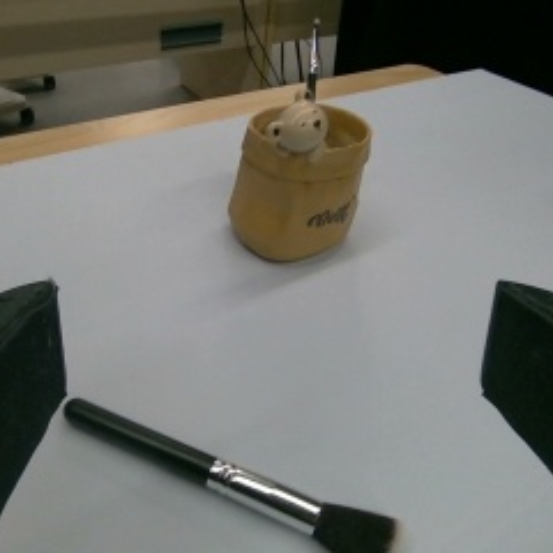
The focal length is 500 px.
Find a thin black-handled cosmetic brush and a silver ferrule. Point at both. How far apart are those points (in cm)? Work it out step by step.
Thin black-handled cosmetic brush: pixel (351, 531), depth ≈ 18.7 cm
Silver ferrule: pixel (236, 482), depth ≈ 20.1 cm
Offset in the image plane ≈ 4.5 cm
Depth offset = 20.1 - 18.7 = 1.4 cm
Distance = sqrt(offset in the image plane^2 + depth offset^2) = sqrt(4.5^2 + 1.4^2) = 4.7 cm
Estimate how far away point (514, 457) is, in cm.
22.6
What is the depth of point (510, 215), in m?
0.384
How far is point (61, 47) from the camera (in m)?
1.377
